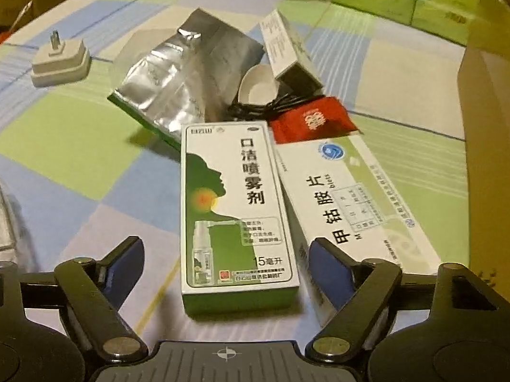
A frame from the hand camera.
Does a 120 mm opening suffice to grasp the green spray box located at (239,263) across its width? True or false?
True
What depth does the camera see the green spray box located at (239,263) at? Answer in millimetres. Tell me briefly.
159 mm.
